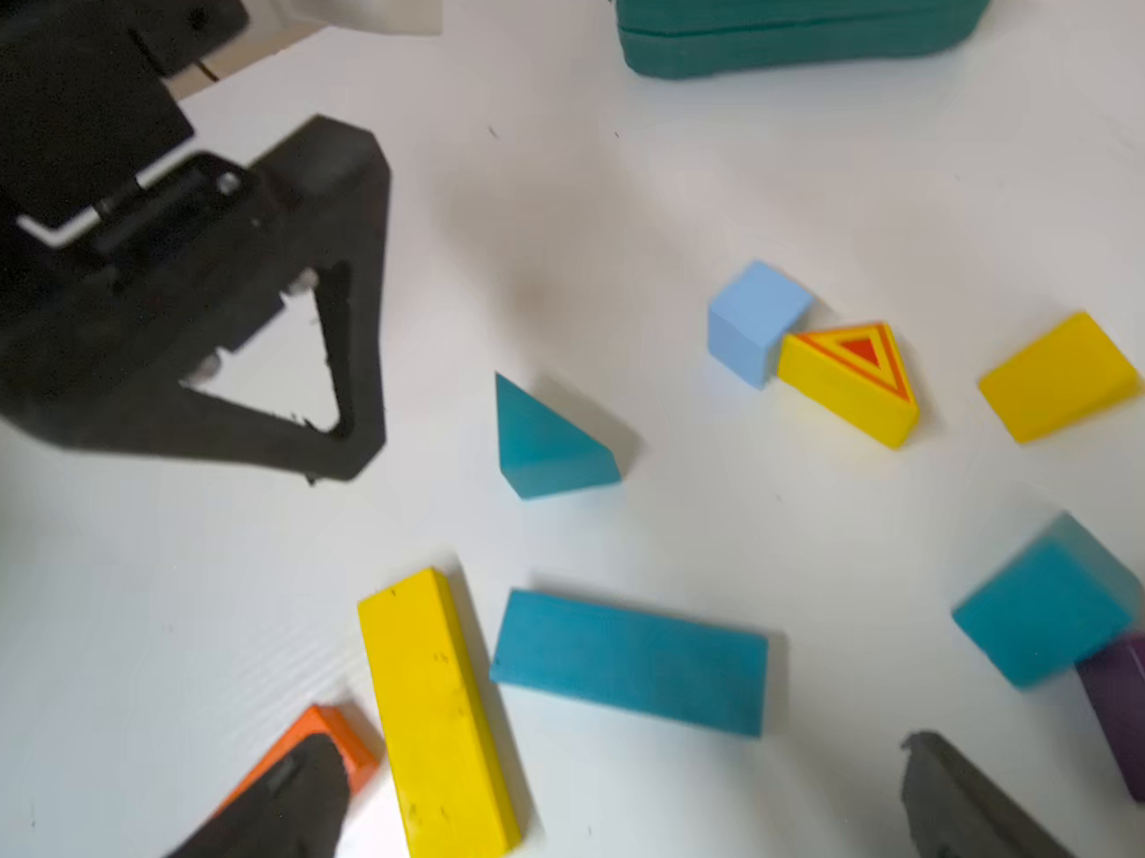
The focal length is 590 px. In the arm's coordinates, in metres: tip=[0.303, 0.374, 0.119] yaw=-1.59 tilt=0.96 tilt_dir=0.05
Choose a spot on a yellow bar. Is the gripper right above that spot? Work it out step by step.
Yellow bar: at (436, 727)
Going straight down, the gripper lands at: (649, 773)
Gap right in the picture: about -0.069 m
Gap up in the picture: about 0.012 m
Picture right, in the arm's axes = (cos(yaw), sin(yaw)) = (cos(-1.59), sin(-1.59)) = (-0.019, -1.000)
Picture up, in the arm's axes = (-sin(yaw), cos(yaw)) = (1.000, -0.019)
Move = gap right * picture right + gap up * picture up = -0.069 * (-0.019, -1.000) + 0.012 * (1.000, -0.019) = (0.013, 0.069) m
Goal = tip + move = (0.303, 0.374) + (0.013, 0.069) = (0.316, 0.443) m
Distance to move = sqrt(0.013^2 + 0.069^2) = 0.070 m
Lined up (within 0.02 m)? 0.070 >= 0.02, so no
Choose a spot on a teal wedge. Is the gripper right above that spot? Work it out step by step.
Teal wedge: at (544, 446)
Going straight down, the gripper lands at: (649, 773)
Gap right in the picture: about -0.037 m
Gap up in the picture: about 0.102 m
Picture right, in the arm's axes = (cos(yaw), sin(yaw)) = (cos(-1.59), sin(-1.59)) = (-0.019, -1.000)
Picture up, in the arm's axes = (-sin(yaw), cos(yaw)) = (1.000, -0.019)
Move = gap right * picture right + gap up * picture up = -0.037 * (-0.019, -1.000) + 0.102 * (1.000, -0.019) = (0.103, 0.035) m
Goal = tip + move = (0.303, 0.374) + (0.103, 0.035) = (0.406, 0.409) m
Distance to move = sqrt(0.103^2 + 0.035^2) = 0.109 m
Lined up (within 0.02 m)? 0.109 >= 0.02, so no
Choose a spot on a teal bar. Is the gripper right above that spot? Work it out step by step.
Teal bar: at (631, 660)
Going straight down, the gripper lands at: (649, 773)
Gap right in the picture: about -0.005 m
Gap up in the picture: about 0.031 m
Picture right, in the arm's axes = (cos(yaw), sin(yaw)) = (cos(-1.59), sin(-1.59)) = (-0.019, -1.000)
Picture up, in the arm's axes = (-sin(yaw), cos(yaw)) = (1.000, -0.019)
Move = gap right * picture right + gap up * picture up = -0.005 * (-0.019, -1.000) + 0.031 * (1.000, -0.019) = (0.031, 0.004) m
Goal = tip + move = (0.303, 0.374) + (0.031, 0.004) = (0.334, 0.378) m
Distance to move = sqrt(0.031^2 + 0.004^2) = 0.031 m
Lined up (within 0.02 m)? 0.031 >= 0.02, so no
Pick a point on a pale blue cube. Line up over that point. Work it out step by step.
Pale blue cube: at (754, 319)
Going straight down, the gripper lands at: (649, 773)
Gap right in the picture: about 0.045 m
Gap up in the picture: about 0.147 m
Picture right, in the arm's axes = (cos(yaw), sin(yaw)) = (cos(-1.59), sin(-1.59)) = (-0.019, -1.000)
Picture up, in the arm's axes = (-sin(yaw), cos(yaw)) = (1.000, -0.019)
Move = gap right * picture right + gap up * picture up = 0.045 * (-0.019, -1.000) + 0.147 * (1.000, -0.019) = (0.146, -0.048) m
Goal = tip + move = (0.303, 0.374) + (0.146, -0.048) = (0.449, 0.326) m
Distance to move = sqrt(0.146^2 + (-0.048)^2) = 0.154 m
Lined up before moving (within 0.02 m)? 0.154 >= 0.02, so no
